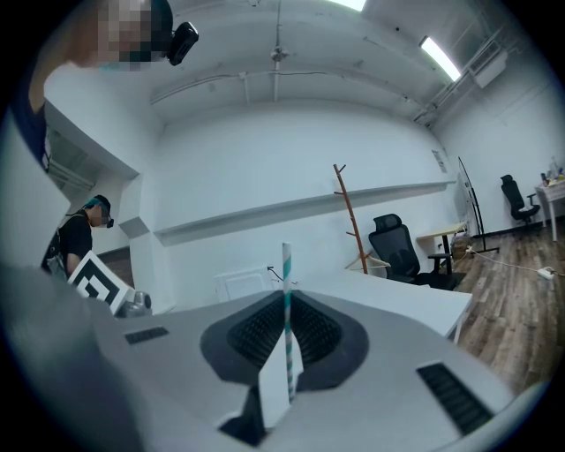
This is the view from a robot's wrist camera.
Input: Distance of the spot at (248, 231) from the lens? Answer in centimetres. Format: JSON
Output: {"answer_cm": 127.3}
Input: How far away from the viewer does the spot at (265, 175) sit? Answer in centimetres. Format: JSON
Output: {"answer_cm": 125.0}
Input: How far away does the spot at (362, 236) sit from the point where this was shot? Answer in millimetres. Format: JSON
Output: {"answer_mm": 1403}
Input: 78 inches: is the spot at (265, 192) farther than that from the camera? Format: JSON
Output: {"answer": false}
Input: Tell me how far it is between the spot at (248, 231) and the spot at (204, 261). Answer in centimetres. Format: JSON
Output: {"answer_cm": 53.6}
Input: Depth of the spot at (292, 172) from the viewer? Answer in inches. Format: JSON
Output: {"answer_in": 50.6}
